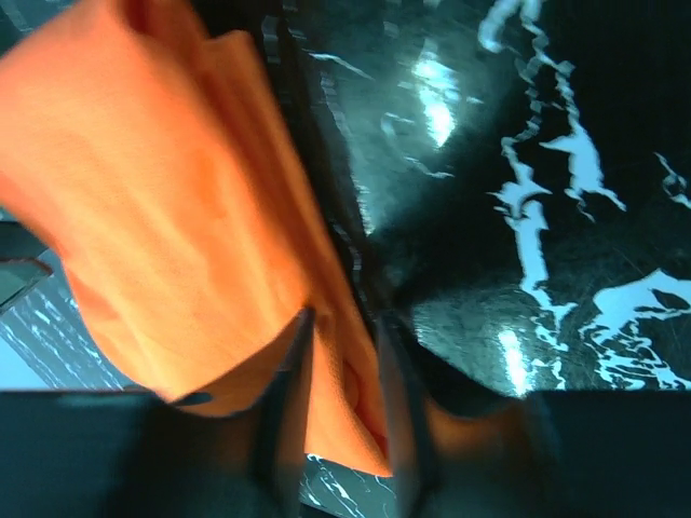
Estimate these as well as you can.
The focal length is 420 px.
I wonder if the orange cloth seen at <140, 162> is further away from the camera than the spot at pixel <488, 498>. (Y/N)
Y
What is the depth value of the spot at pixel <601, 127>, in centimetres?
8.8 centimetres
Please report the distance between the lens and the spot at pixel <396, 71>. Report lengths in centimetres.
10.4 centimetres
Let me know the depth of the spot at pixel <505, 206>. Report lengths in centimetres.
10.9 centimetres
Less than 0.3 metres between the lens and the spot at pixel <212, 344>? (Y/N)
Y
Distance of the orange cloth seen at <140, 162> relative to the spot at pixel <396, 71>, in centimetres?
8.0 centimetres
